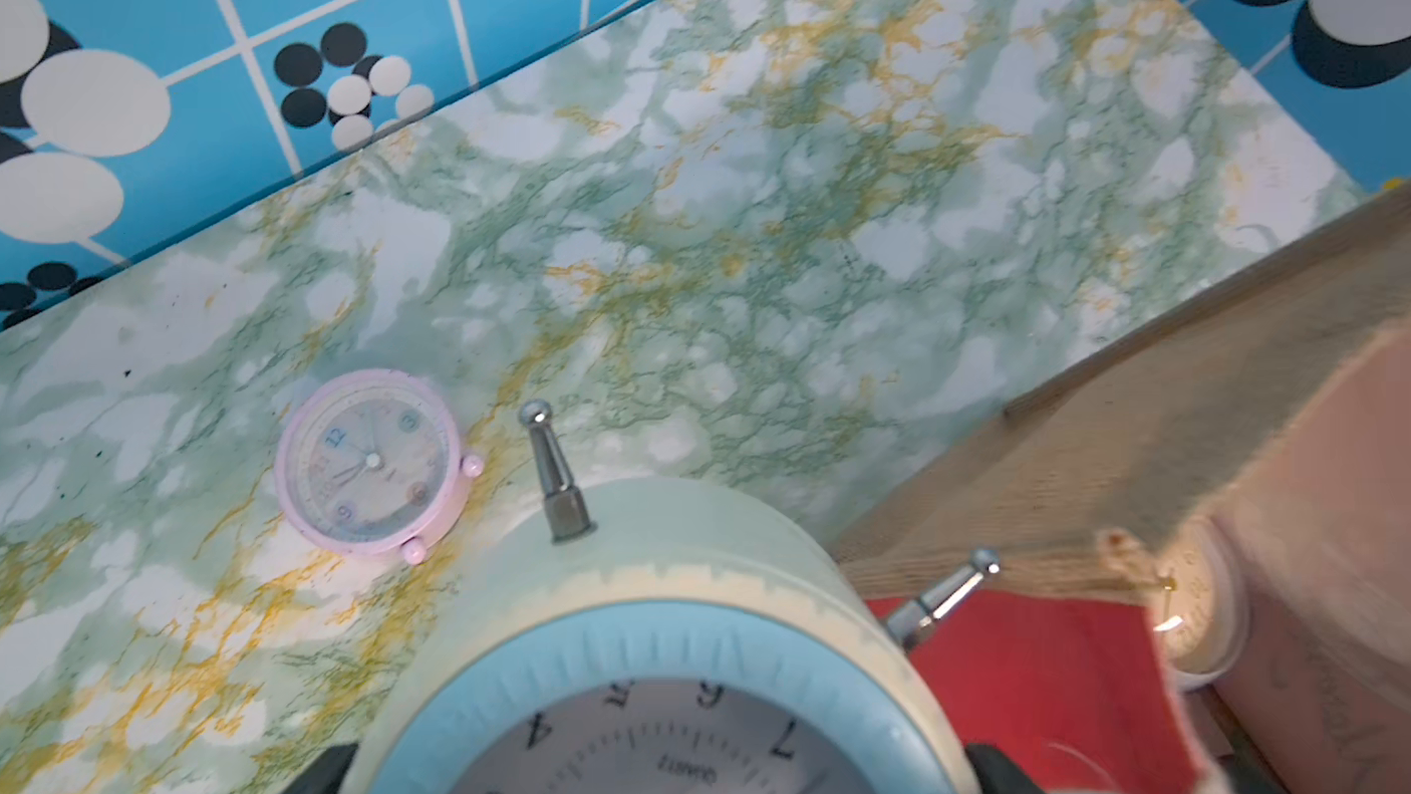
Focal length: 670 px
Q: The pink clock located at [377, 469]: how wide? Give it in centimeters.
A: 9.0 cm
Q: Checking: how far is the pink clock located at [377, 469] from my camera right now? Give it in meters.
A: 0.324 m
